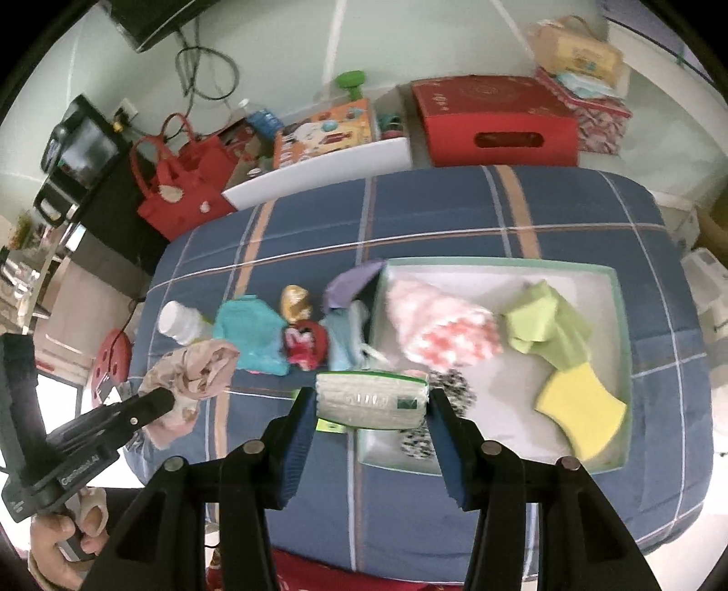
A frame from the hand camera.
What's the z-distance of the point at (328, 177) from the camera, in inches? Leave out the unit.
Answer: 19.1
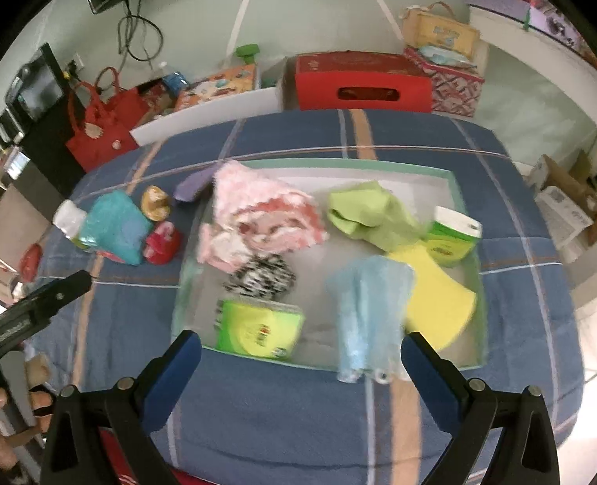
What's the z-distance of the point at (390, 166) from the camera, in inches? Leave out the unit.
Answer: 10.8
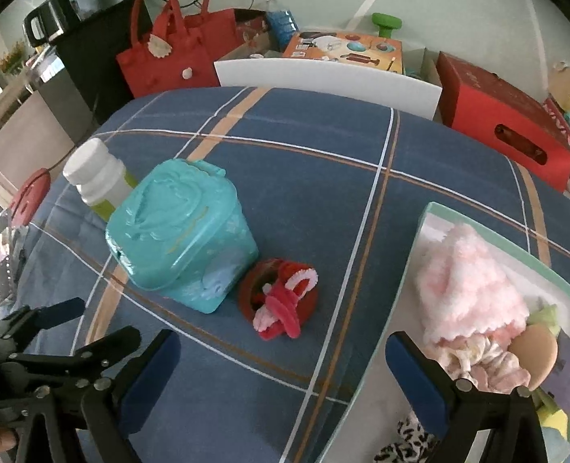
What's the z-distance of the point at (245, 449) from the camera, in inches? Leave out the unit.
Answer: 4.9
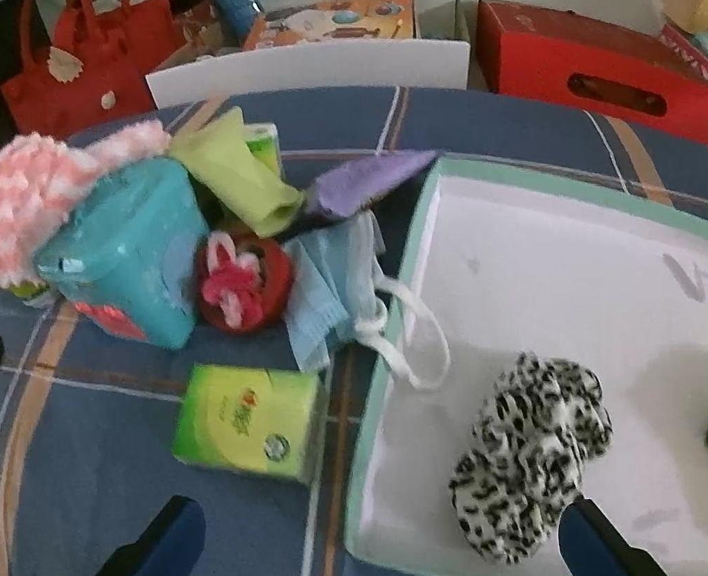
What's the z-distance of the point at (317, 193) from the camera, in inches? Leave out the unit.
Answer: 9.2
